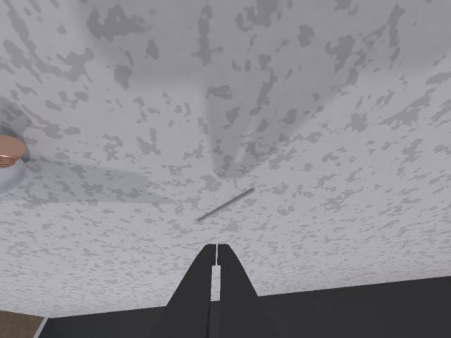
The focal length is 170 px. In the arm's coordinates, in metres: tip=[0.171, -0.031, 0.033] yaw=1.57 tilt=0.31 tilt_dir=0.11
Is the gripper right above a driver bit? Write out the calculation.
Driver bit: pixel (227, 205)
Spot straight below the gripper: (216, 200)
Gap right in the picture ~ 0.010 m
Gap up in the picture ~ -0.005 m
Picture right, in the arm's axes = (cos(yaw), sin(yaw)) = (cos(1.57), sin(1.57)) = (0.001, 1.000)
Picture up, in the arm's axes = (-sin(yaw), cos(yaw)) = (-1.000, 0.001)
Move = gap right * picture right + gap up * picture up = 0.010 * (0.001, 1.000) + (-0.005) * (-1.000, 0.001) = (0.005, 0.010) m
Goal = tip + move = (0.171, -0.031) + (0.005, 0.010) = (0.176, -0.021) m
Distance to move = sqrt(0.005**2 + 0.010**2) = 0.011 m
Lined up (within 0.02 m)? 0.011 < 0.02, so yes
